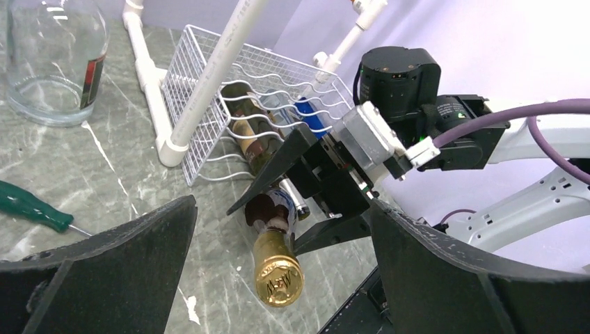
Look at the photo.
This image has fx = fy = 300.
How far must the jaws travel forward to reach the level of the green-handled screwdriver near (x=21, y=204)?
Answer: Approximately 7.7cm.
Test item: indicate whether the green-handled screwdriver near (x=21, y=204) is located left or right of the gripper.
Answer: Left.
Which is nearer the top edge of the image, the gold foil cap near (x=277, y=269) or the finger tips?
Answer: The finger tips.
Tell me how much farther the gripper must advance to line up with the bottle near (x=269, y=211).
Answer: Approximately 6.5cm.
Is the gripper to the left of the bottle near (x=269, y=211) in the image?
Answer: No.
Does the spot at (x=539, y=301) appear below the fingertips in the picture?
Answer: Yes.
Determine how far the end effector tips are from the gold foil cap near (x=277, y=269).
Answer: Approximately 4.5cm.
